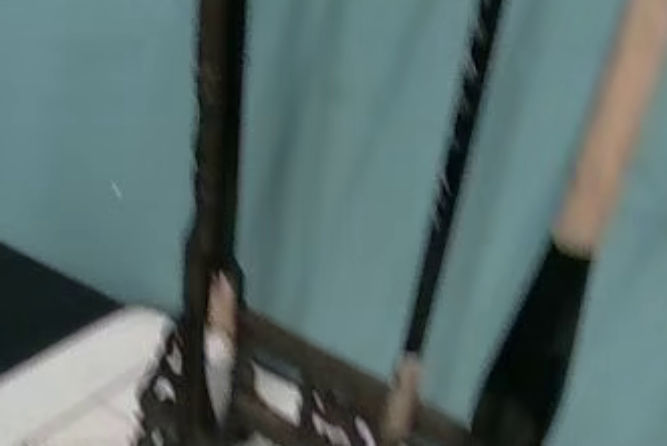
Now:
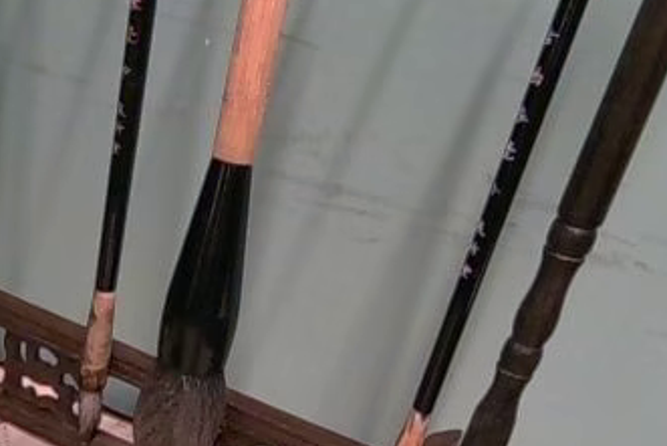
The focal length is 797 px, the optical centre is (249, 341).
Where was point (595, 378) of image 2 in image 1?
out of view
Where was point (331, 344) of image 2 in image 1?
[649, 392]
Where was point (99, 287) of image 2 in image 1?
[406, 352]
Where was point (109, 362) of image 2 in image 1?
[412, 429]
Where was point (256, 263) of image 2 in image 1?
hidden
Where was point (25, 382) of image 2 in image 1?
[319, 426]
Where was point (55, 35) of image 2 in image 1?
[356, 56]
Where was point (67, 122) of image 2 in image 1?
[363, 144]
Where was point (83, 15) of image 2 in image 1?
[387, 35]
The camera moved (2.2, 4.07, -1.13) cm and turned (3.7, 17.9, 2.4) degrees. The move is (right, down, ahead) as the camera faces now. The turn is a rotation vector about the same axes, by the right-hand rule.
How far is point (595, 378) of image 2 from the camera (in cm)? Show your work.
Same point in image 1: out of view, so can't triangulate
Depth ≈ 36.2 cm
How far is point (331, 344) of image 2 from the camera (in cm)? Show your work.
Same point in image 1: (649, 392)
Lens distortion: small
Corrected for the turn = (649, 392) rotated by (-3.7, -17.9, -2.4) degrees = (376, 427)
Parallax in y = 427 − 344 = 83 px
Pixels from centre = 427 − 341 = 86 px
Depth = (focal length × move down − pixels from centre × move ahead) / parallax = (797 × 4.07 − 86 × (-1.13)) / 83 = (3243.79 − (-97.18)) / 83 = 3340.97 / 83 = 40.3 cm
